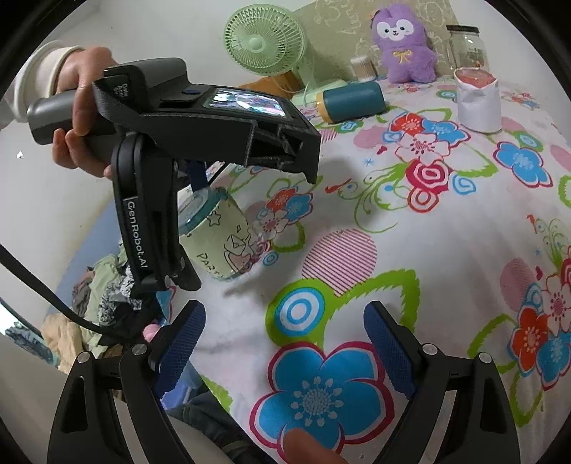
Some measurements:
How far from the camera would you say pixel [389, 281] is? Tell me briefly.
Pixel [389, 281] appears at a camera distance of 134 millimeters.
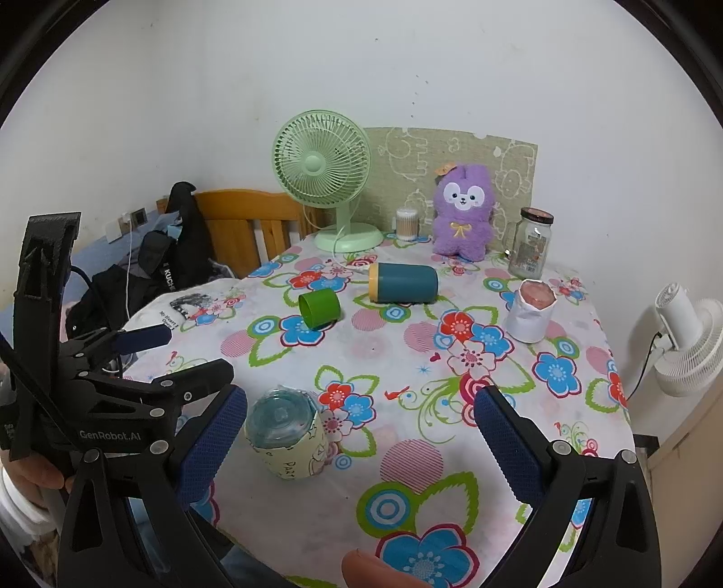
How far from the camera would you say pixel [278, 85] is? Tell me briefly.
Pixel [278, 85] appears at a camera distance of 603 millimeters.
